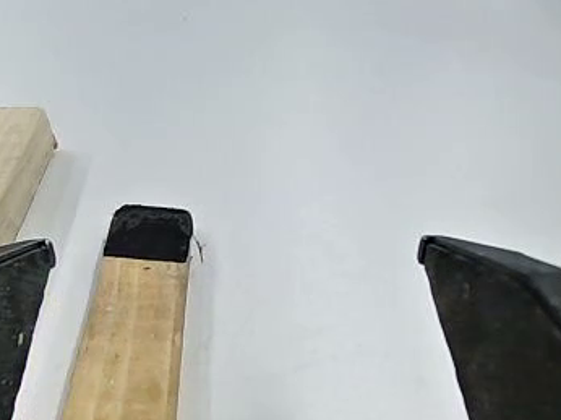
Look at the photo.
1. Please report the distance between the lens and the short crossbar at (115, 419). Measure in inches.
About 4.3 in from the camera.
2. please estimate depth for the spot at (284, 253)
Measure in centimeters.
16.9 cm, roughly.
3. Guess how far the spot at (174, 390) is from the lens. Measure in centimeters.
It's 11.6 cm away.
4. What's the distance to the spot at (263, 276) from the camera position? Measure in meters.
Close to 0.160 m.
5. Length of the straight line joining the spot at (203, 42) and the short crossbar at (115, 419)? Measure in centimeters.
I get 21.5 cm.
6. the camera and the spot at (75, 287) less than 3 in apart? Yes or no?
No
